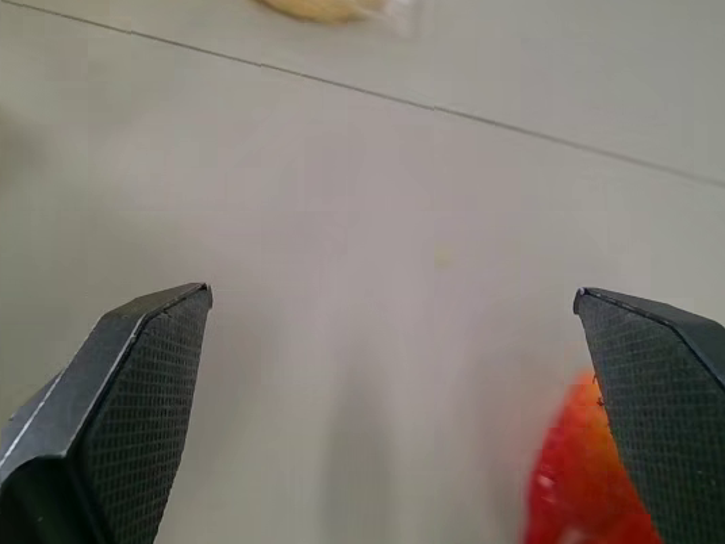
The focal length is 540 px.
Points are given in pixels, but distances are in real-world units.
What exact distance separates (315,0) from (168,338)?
305 millimetres

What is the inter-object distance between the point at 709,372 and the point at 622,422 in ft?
0.073

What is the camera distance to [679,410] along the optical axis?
73 mm

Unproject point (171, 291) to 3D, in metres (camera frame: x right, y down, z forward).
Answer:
(-0.033, 0.003, 0.091)

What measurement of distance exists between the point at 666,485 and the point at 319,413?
0.114m

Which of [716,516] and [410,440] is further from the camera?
[410,440]

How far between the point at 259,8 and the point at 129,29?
3.32 inches

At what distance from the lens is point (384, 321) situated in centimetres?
20.2

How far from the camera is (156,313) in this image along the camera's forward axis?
3.00 inches

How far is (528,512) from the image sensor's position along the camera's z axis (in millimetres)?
165

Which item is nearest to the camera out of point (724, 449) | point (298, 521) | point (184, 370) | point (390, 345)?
point (724, 449)

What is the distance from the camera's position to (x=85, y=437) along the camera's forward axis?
0.057 metres

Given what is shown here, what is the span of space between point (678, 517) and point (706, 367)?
0.069ft

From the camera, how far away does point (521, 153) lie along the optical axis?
29.7cm

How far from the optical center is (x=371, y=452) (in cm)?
16.8

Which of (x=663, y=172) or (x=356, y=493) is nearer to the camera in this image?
(x=356, y=493)

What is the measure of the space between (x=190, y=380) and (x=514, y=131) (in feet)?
0.886

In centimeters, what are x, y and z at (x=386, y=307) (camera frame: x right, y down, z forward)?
(0.9, 1.4, 20.6)

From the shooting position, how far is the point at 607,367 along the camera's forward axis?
93 mm

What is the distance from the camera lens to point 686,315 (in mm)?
81

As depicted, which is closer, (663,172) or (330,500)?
(330,500)

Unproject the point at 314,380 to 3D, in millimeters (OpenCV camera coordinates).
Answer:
(-16, 37, 180)

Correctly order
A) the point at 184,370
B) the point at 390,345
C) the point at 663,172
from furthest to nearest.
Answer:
1. the point at 663,172
2. the point at 390,345
3. the point at 184,370
